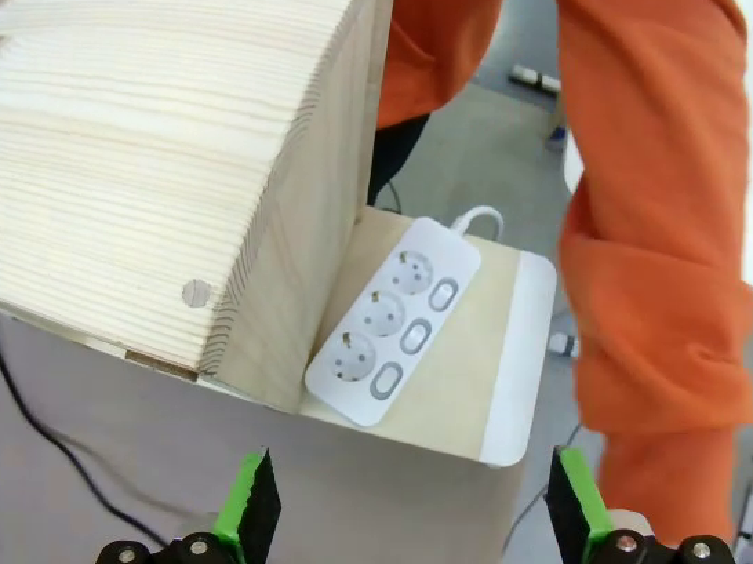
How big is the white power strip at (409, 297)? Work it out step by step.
Actual span ~ 17.7 cm
Endpoints: (333, 408), (455, 231)
Apparent span = sqrt((455 - 333)**2 + (408 - 231)**2) = 215 px
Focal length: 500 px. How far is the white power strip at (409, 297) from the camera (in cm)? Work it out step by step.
Depth = focal length * actual span / apparent span = 500 * 17.7 / 215 = 41.2 cm
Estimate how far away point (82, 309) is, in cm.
12.2
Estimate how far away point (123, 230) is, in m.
0.128
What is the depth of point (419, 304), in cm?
39.7
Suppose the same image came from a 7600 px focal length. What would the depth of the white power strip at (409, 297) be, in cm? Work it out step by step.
Depth = focal length * actual span / apparent span = 7600 * 17.7 / 215 = 625.7 cm
